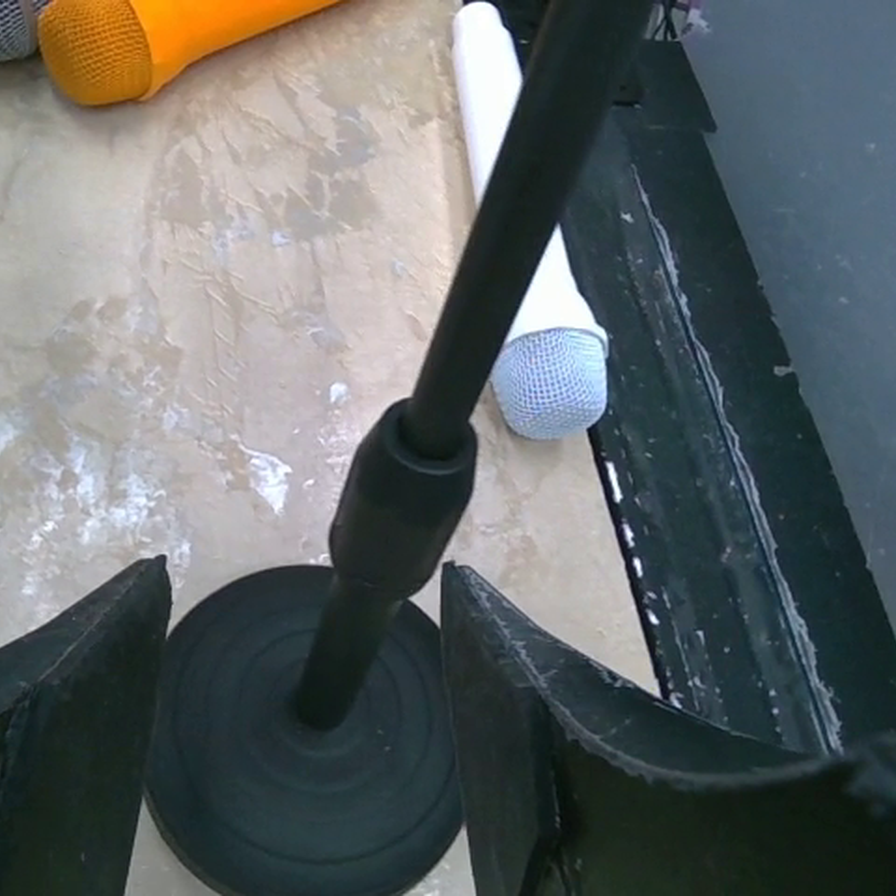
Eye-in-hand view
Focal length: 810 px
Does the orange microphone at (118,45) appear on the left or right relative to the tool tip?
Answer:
Left
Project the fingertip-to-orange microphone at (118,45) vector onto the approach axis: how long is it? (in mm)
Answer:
258 millimetres
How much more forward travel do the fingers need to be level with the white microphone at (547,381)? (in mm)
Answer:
142 millimetres
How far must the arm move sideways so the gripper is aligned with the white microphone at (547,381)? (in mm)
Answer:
84 millimetres right
